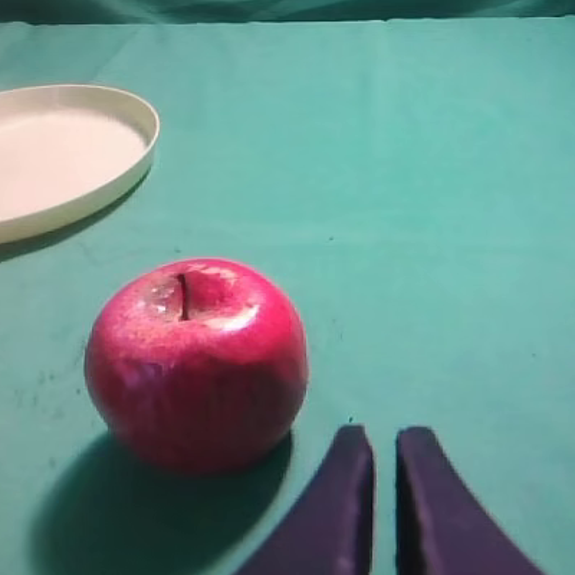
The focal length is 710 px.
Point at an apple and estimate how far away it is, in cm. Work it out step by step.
Pixel: (197, 361)
Opposite edges: (85, 365), (306, 365)
Span in pixels = 306 - 85 = 221 px
Physical span ~ 7.4 cm
Distance from the camera = focal length * physical span / span in pixels = 710 * 7.4 / 221 = 23.8 cm
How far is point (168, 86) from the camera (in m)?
0.568
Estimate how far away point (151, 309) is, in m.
0.239
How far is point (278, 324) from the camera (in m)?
0.246
